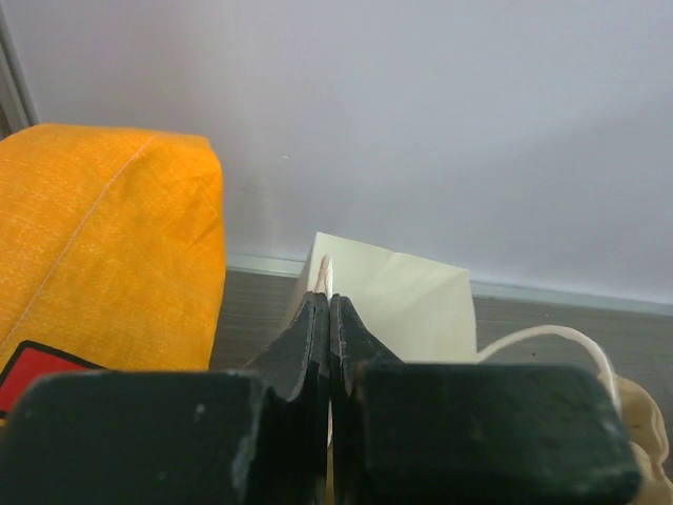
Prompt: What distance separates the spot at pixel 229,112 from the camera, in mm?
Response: About 394 mm

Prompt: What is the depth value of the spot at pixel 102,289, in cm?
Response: About 17.0 cm

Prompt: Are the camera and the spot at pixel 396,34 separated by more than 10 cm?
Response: Yes

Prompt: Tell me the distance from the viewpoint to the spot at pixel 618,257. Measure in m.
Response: About 0.658 m

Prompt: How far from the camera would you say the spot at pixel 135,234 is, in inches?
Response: About 7.7 in

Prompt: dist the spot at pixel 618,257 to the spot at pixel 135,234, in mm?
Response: About 718 mm

